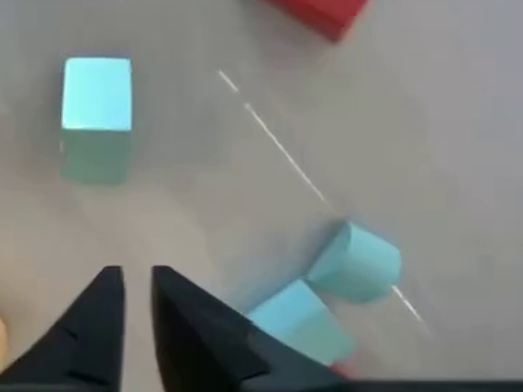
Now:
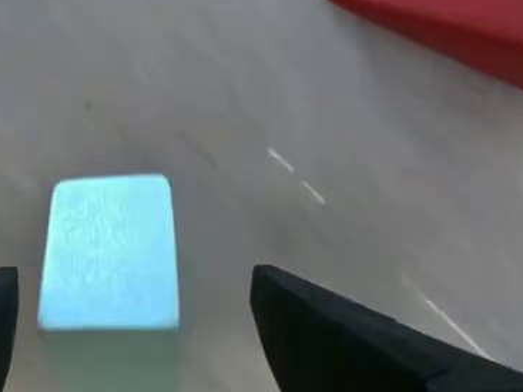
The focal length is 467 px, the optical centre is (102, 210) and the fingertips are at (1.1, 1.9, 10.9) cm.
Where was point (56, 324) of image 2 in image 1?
[69, 126]
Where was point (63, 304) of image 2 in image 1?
[73, 118]
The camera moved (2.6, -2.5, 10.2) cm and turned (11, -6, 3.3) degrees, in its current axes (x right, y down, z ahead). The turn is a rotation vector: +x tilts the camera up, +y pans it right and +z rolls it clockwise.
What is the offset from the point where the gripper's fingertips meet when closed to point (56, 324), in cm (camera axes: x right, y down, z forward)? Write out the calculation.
Same point in image 1: (69, 126)
Lens distortion: small
Without the rotation = (69, 126) rotated by (-11, 6, -3.3) degrees = (116, 217)
Shift in y = 217 - 324 = -107 px
Pixels from centre = 217 - 210 = 7 px
Depth = (focal length * move down - pixels from centre * move ahead) / shift = (467 * (-2.5) - 7 * 10.2) / (-107) = (-1167.5 - 71.4) / (-107) = -1238.9 / (-107) = 11.6 cm
Right of the camera = (x - centre x) * depth / focal length = (56 - 102) * 11.6 / 467 = -1.1 cm
Down from the camera = (y - centre y) * depth / focal length = (324 - 210) * 11.6 / 467 = 2.8 cm
Offset = (right, down, depth) - fingertips = (-1.1, 2.8, 11.6) - (1.1, 1.9, 10.9) = (-2.2, 0.9, 0.7) cm
Between the fingers? maybe
